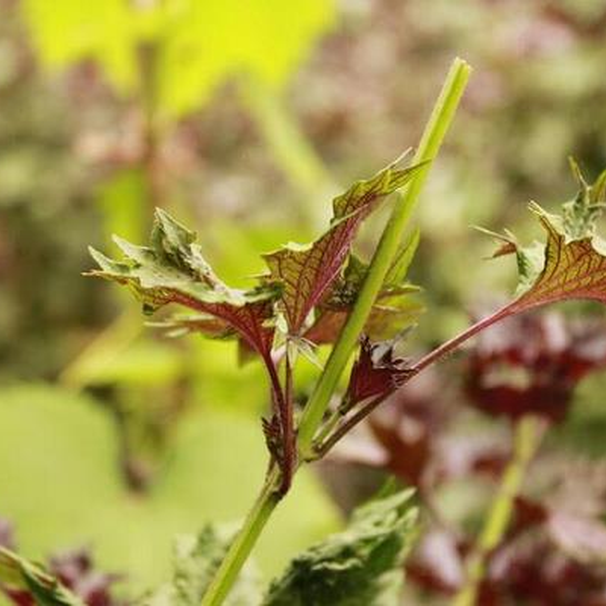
The real-world length of the red stem at (417, 370) comes to approximately 47 millimetres.
The real-world width of the red stem at (417, 370) is close to 2 millimetres.
Relative to the camera, the green stem at (382, 256) sits at a depth of 332 millimetres.
